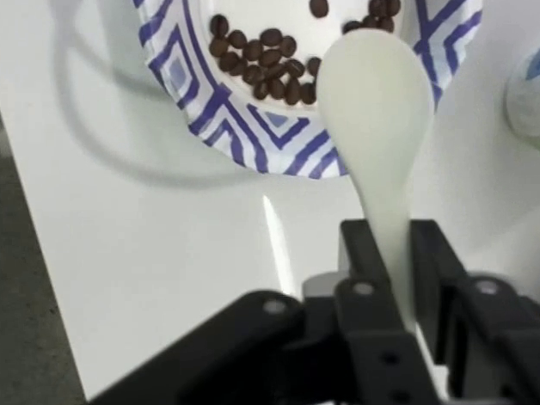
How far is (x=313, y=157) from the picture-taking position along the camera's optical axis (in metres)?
0.273

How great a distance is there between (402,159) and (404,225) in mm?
22

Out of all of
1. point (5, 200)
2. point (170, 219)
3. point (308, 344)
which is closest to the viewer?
point (308, 344)

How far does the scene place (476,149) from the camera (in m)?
0.334

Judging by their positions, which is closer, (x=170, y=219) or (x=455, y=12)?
(x=455, y=12)

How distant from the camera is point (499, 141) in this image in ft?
1.100

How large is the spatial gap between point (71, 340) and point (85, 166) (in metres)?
0.092

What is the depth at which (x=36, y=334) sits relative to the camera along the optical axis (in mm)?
1233

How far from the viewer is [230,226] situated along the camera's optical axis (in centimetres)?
32.4

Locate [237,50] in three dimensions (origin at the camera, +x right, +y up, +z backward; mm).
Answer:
(-15, 70, -287)

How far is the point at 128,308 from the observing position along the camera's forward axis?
0.327m

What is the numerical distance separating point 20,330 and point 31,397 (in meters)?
0.147

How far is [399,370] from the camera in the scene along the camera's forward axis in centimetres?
9.5

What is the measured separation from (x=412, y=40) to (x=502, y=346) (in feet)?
0.702

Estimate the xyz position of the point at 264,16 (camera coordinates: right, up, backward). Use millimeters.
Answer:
(-2, 85, -285)

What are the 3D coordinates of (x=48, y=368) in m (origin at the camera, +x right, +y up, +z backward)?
(-0.433, -0.325, -1.255)

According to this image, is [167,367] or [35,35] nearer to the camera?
[167,367]

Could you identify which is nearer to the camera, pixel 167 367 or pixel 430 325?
pixel 167 367

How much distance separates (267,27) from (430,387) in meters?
0.224

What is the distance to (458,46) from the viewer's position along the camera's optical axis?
0.888ft

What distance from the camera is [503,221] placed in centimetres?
34.8

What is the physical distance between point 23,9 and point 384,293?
0.745 ft

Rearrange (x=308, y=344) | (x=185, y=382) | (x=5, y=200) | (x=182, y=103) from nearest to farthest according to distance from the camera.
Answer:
(x=185, y=382) < (x=308, y=344) < (x=182, y=103) < (x=5, y=200)
